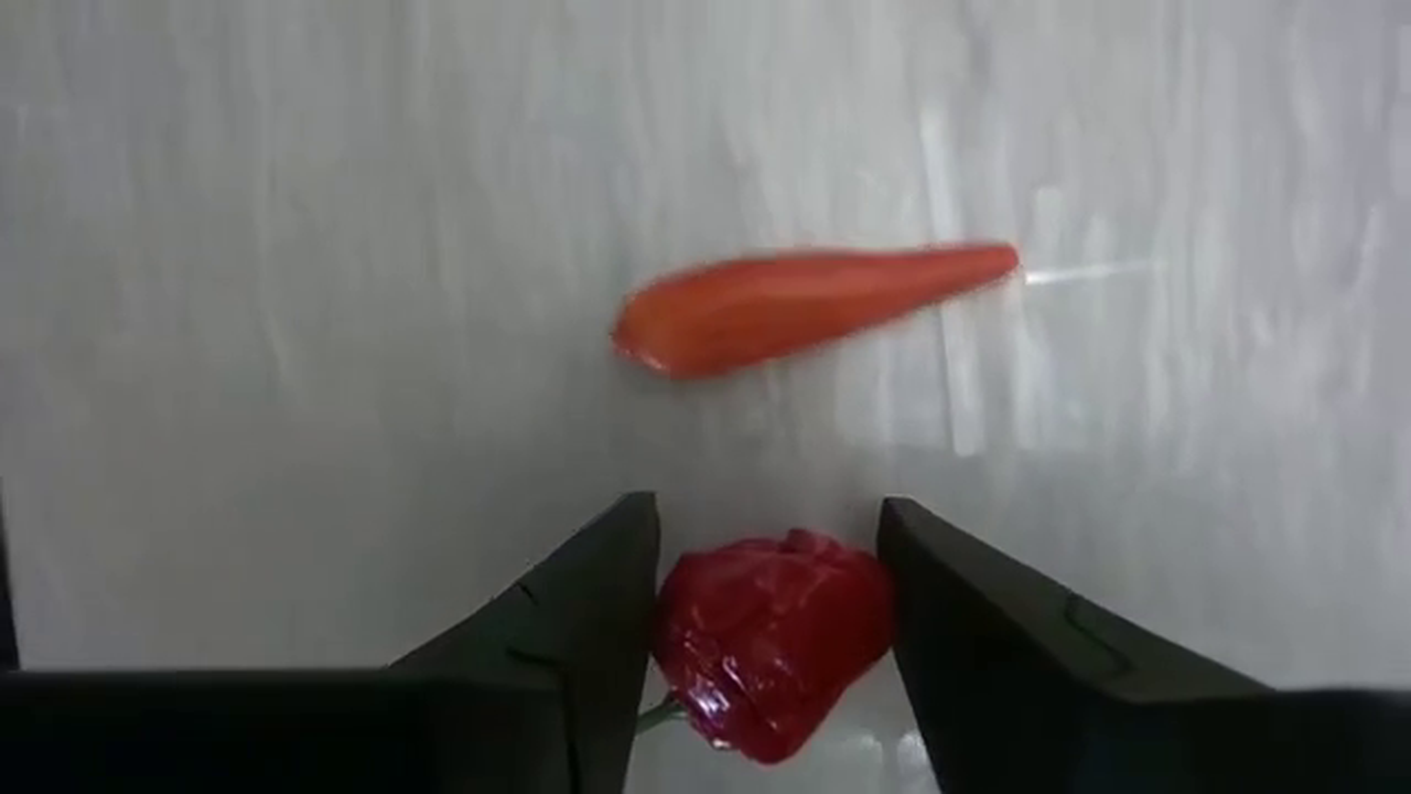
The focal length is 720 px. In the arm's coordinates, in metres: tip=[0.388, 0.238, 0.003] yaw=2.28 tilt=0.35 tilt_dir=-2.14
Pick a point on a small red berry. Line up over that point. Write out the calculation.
Small red berry: pixel (772, 642)
Where the gripper would land: (777, 521)
Gap right in the picture: about 0.000 m
Gap up in the picture: about -0.013 m
Picture right, in the arm's axes = (cos(yaw), sin(yaw)) = (cos(2.28), sin(2.28)) = (-0.651, 0.759)
Picture up, in the arm's axes = (-sin(yaw), cos(yaw)) = (-0.759, -0.651)
Move = gap right * picture right + gap up * picture up = 0.000 * (-0.651, 0.759) + (-0.013) * (-0.759, -0.651) = (0.010, 0.008) m
New position = tip + move = (0.388, 0.238) + (0.010, 0.008) = (0.398, 0.246) m
Length of the move = sqrt(0.010^2 + 0.008^2) = 0.013 m
Lined up before the move (within 0.02 m)? 0.013 < 0.02, so yes
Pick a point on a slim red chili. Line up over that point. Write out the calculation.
Slim red chili: pixel (805, 305)
Where the gripper would land: (777, 521)
Gap right in the picture: about 0.003 m
Gap up in the picture: about 0.031 m
Picture right, in the arm's axes = (cos(yaw), sin(yaw)) = (cos(2.28), sin(2.28)) = (-0.651, 0.759)
Picture up, in the arm's axes = (-sin(yaw), cos(yaw)) = (-0.759, -0.651)
Move = gap right * picture right + gap up * picture up = 0.003 * (-0.651, 0.759) + 0.031 * (-0.759, -0.651) = (-0.025, -0.018) m
New position = tip + move = (0.388, 0.238) + (-0.025, -0.018) = (0.363, 0.220) m
Length of the move = sqrt((-0.025)^2 + (-0.018)^2) = 0.031 m
Lined up before the move (within 0.02 m)? 0.031 >= 0.02, so no
